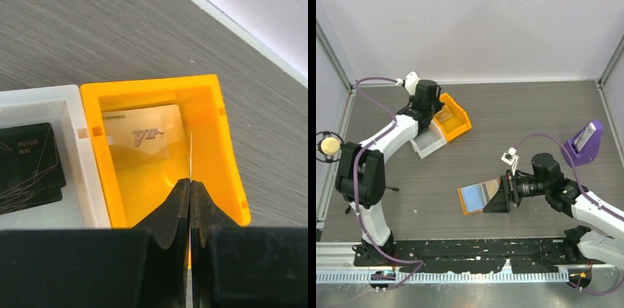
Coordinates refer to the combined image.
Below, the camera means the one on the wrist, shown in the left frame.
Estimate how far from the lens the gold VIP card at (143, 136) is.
Relative to the camera, the gold VIP card at (143, 136) sits at a depth of 0.281 meters.

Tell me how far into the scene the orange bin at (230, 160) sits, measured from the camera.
Looking through the camera, the orange bin at (230, 160) is about 0.249 meters away.

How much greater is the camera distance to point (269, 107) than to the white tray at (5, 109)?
Point (269, 107) is more remote from the camera than the white tray at (5, 109) by 0.174 meters.

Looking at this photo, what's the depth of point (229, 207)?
From the viewpoint of this photo, point (229, 207) is 0.261 meters away.

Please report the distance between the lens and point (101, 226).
The photo places point (101, 226) at a depth of 0.199 meters.

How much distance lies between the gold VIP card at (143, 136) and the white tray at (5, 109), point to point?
The distance of the gold VIP card at (143, 136) from the white tray at (5, 109) is about 0.123 meters.

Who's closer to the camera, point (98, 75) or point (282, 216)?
Of point (282, 216) and point (98, 75), the one nearer the lens is point (98, 75).

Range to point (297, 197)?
From the lens, point (297, 197) is about 0.374 meters away.

